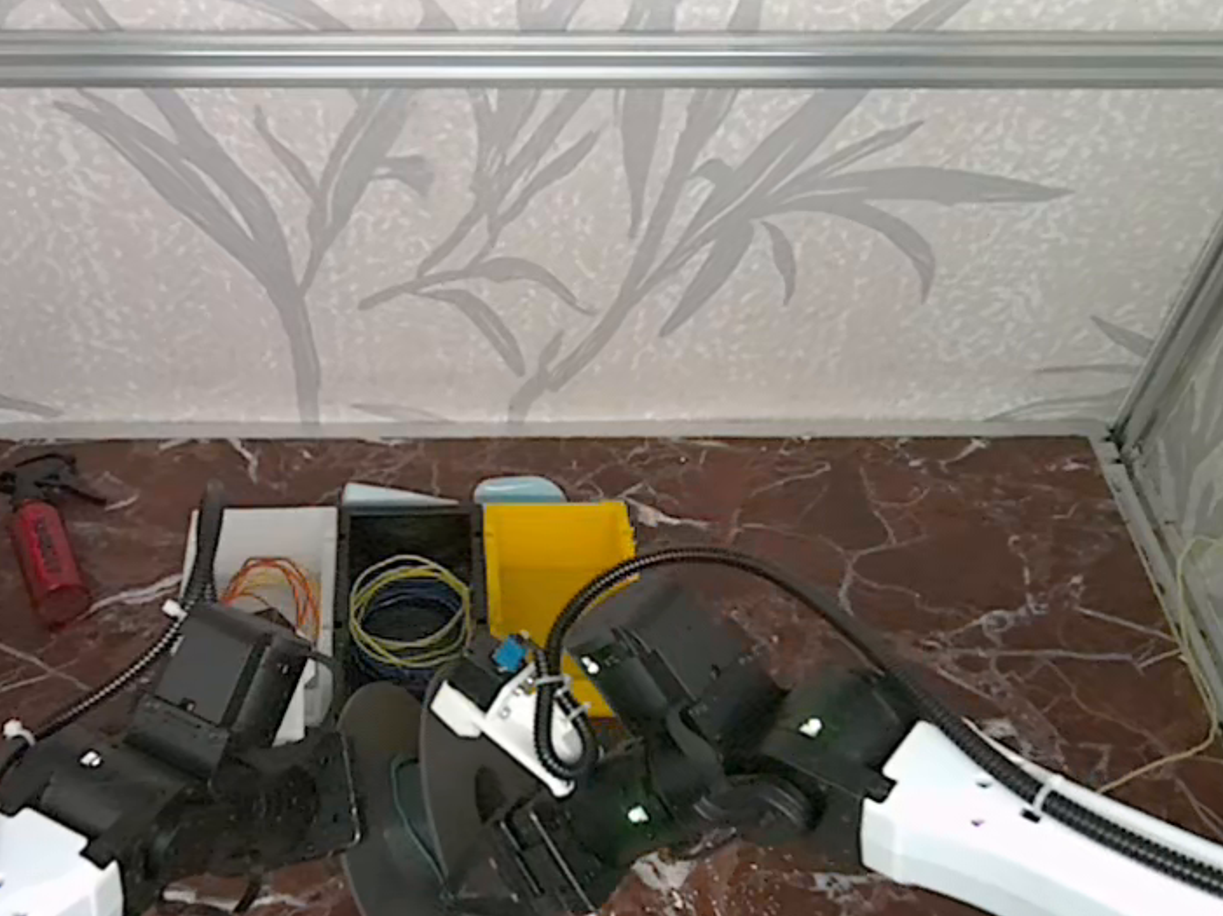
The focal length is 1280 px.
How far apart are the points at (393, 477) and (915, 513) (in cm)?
48.4
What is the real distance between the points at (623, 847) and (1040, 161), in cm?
73.9
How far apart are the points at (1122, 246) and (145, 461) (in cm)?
90.6
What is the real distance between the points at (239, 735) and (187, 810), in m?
0.070
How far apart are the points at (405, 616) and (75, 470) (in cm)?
36.1
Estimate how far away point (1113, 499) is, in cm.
120.2
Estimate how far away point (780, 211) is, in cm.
110.2
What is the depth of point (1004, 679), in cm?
106.3
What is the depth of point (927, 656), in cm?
107.6
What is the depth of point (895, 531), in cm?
116.8
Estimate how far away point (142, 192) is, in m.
1.079
